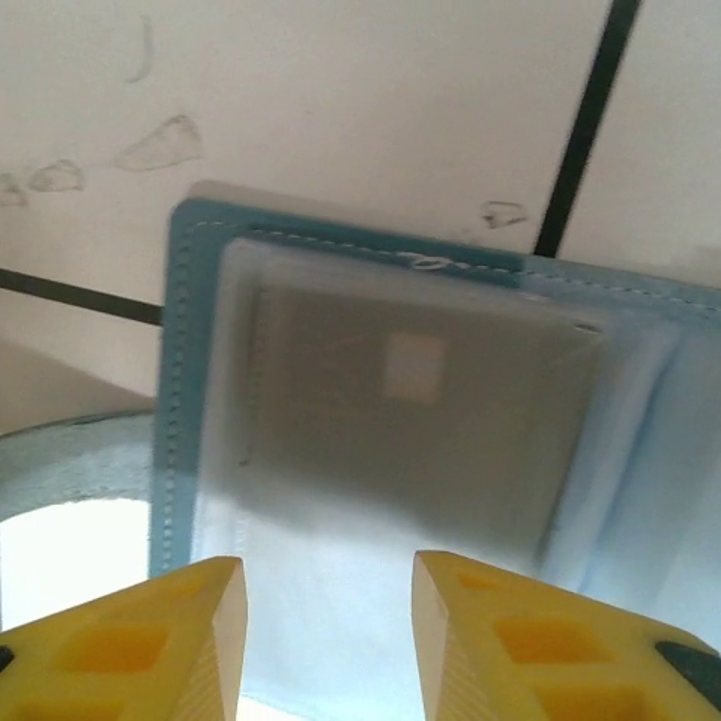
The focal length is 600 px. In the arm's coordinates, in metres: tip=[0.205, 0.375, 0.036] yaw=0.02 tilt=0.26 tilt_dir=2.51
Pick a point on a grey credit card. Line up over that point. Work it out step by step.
Grey credit card: pixel (406, 406)
Where the gripper would land: (347, 519)
Offset right in the picture ≈ 0.010 m
Offset up in the picture ≈ 0.023 m
Picture right, in the arm's axes = (cos(yaw), sin(yaw)) = (cos(0.02), sin(0.02)) = (1.000, 0.020)
Picture up, in the arm's axes = (-sin(yaw), cos(yaw)) = (-0.020, 1.000)
Move = offset right × picture right + offset up × picture up = 0.010 × (1.000, 0.020) + 0.023 × (-0.020, 1.000) = (0.010, 0.023) m
Target = tip + move = (0.205, 0.375) + (0.010, 0.023) = (0.215, 0.398) m
Length of the move = √(0.010² + 0.023²) = 0.025 m
Lined up before moving (within 0.02 m)? 0.025 ≥ 0.02, so no
